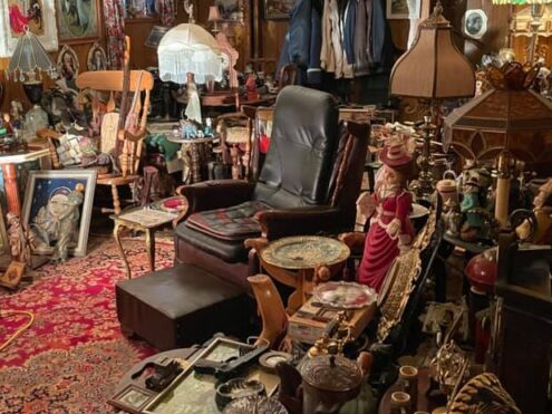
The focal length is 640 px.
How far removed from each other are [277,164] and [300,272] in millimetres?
1193

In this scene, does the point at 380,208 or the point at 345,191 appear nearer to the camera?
the point at 380,208

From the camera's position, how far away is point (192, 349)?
235cm

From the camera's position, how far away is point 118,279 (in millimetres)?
4109

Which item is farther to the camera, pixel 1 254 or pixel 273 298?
pixel 1 254

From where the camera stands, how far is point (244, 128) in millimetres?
5113

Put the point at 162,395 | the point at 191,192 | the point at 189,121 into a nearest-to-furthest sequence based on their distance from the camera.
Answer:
the point at 162,395
the point at 191,192
the point at 189,121

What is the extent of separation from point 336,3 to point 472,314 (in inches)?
201

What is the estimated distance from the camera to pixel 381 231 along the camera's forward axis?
260 cm

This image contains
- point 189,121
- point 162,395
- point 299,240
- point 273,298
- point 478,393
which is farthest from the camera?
point 189,121

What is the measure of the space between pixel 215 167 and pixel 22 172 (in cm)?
147

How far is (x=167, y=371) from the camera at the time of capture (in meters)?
2.16

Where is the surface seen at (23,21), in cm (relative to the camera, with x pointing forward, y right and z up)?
(486, -197, 145)

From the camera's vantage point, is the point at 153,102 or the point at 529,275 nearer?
the point at 529,275

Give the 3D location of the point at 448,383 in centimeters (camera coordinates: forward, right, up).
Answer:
(172, 46, -47)

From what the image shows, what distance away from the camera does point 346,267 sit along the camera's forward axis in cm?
299

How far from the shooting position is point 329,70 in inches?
259

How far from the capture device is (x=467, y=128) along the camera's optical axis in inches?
76.1

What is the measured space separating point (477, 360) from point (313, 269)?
1.02 meters

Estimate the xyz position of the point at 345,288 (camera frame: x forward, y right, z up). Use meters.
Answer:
(2.43, 0.26, -0.31)

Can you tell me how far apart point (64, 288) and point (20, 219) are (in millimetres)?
655

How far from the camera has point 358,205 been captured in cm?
282

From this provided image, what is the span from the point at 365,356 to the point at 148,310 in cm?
145
